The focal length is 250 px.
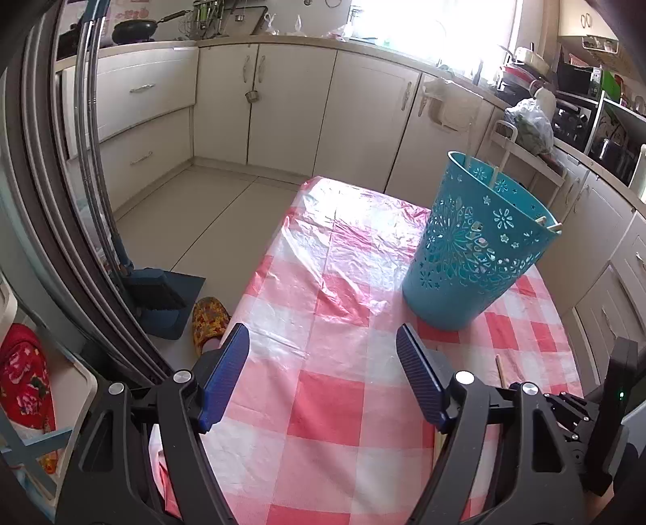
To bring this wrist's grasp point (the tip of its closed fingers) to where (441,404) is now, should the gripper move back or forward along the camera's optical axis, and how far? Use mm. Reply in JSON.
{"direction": "back", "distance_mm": 65}

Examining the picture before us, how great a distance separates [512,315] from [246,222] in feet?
3.166

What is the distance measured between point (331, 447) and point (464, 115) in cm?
107.3

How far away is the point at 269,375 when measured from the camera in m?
0.176

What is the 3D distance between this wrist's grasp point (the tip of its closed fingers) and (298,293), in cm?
11.4

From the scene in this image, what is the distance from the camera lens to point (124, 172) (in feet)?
2.520

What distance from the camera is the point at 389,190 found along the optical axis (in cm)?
116.7

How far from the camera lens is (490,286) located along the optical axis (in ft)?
0.593

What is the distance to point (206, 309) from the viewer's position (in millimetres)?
579

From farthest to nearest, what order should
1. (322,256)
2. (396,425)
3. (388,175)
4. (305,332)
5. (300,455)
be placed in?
(388,175) → (322,256) → (305,332) → (396,425) → (300,455)

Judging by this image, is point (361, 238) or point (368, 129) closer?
point (361, 238)

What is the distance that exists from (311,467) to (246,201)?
3.675 ft

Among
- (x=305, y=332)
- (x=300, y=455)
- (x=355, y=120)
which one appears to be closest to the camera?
(x=300, y=455)

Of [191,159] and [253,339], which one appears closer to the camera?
[253,339]

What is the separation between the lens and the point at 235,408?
150mm

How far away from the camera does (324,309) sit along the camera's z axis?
235 millimetres

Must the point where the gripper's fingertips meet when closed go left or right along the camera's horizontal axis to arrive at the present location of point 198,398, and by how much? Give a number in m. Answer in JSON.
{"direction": "left", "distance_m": 0.041}

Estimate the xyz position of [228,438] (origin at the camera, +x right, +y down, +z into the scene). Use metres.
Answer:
(-0.064, 0.122, 0.131)

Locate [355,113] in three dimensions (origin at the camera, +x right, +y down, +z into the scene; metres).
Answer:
(0.154, -0.659, 0.953)

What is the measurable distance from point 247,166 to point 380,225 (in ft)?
3.665

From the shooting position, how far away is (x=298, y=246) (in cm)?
28.9

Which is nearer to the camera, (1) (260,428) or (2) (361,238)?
(1) (260,428)

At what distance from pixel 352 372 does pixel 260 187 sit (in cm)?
117.9

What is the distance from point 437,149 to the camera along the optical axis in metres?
0.956

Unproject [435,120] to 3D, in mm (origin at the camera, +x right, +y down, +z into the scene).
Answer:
(498, -620, 875)

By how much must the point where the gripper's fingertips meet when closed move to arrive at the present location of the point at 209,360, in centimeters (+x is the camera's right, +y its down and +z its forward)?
(-4.3, 0.3, -4.6)

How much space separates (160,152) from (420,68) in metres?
1.264
